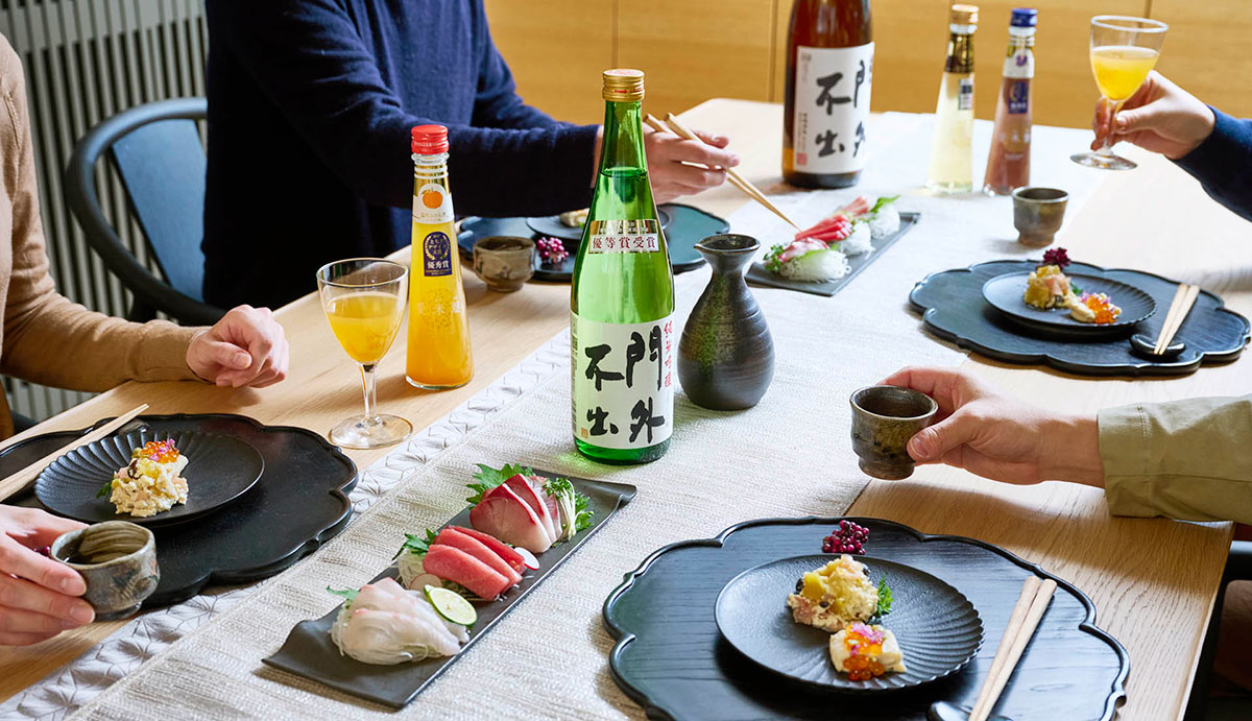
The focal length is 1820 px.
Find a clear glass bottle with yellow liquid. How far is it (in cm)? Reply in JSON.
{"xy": [434, 273], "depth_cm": 154.0}
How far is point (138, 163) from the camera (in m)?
2.22
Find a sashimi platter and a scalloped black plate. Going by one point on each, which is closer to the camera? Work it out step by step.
Sashimi platter: pixel (450, 584), depth ≈ 123.9 cm
Scalloped black plate: pixel (562, 273), depth ≈ 185.1 cm
Comparison: 123.9 < 185.1
Answer: sashimi platter
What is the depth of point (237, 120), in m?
2.06
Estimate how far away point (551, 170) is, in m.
1.85
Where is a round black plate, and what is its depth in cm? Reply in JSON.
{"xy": [805, 649], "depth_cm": 117.0}
